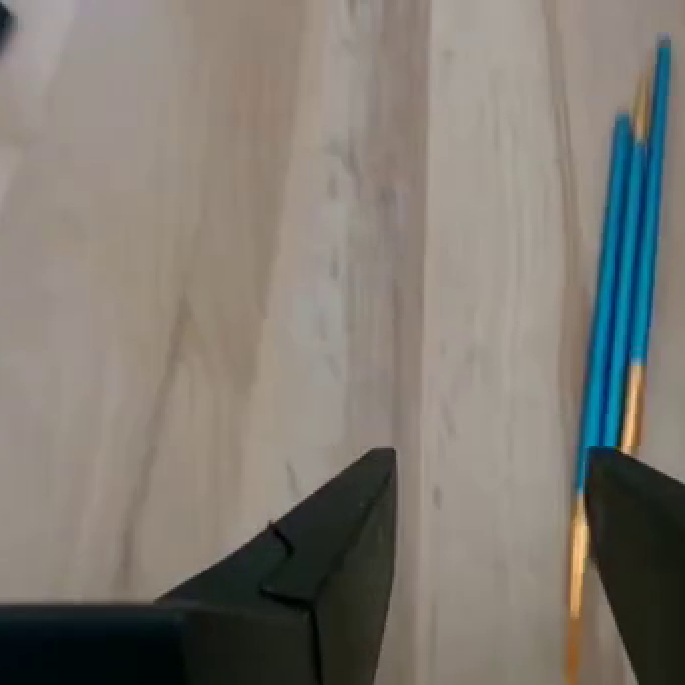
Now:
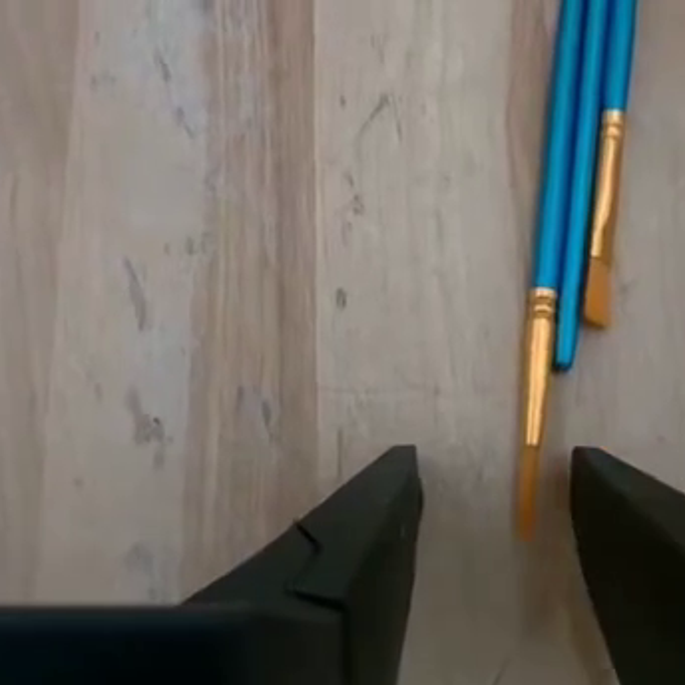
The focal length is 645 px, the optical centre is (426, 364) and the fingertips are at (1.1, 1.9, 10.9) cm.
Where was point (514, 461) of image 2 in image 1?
[562, 627]
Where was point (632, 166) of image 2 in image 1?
[651, 410]
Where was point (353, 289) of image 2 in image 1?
[446, 489]
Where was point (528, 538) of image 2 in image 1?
out of view
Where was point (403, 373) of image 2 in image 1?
[479, 553]
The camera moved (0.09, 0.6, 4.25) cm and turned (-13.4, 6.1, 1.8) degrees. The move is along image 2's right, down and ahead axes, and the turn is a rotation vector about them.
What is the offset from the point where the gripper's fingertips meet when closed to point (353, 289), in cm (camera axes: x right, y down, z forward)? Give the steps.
In image 1: (446, 489)
Lens distortion: small
With the camera's turn undone = (446, 489) rotated by (13.4, -6.1, -1.8) degrees = (379, 337)
Disparity in y = 337 - 289 = 48 px
Pixels from centre = 337 - 364 = -27 px
Depth = (focal length * move down - pixels from centre * move ahead) / disparity = (645 * 0.6 - (-27) * 4.25) / 48 = (387 - (-114.75)) / 48 = 501.75 / 48 = 10.5 cm
Right of the camera = (x - centre x) * depth / focal length = (353 - 426) * 10.5 / 645 = -1.2 cm
Down from the camera = (y - centre y) * depth / focal length = (289 - 364) * 10.5 / 645 = -1.2 cm
From the fingertips = (right, down, depth) - fingertips = (-1.2, -1.2, 10.5) - (1.1, 1.9, 10.9) = (-2.3, -3.1, -0.4) cm
Between the fingers? no
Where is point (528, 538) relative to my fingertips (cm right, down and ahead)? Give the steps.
In image 1: out of view, so can't triangulate
Estimated depth ≈ 9.8 cm
Right of the camera = (x - centre x) * depth / focal length = (528 - 426) * 9.8 / 645 = 1.5 cm
Down from the camera = (y - centre y) * depth / focal length = (538 - 364) * 9.8 / 645 = 2.6 cm
From the fingertips = (right, down, depth) - fingertips = (1.5, 2.6, 9.8) - (1.1, 1.9, 10.9) = (0.4, 0.7, -1.1) cm
Between the fingers? yes
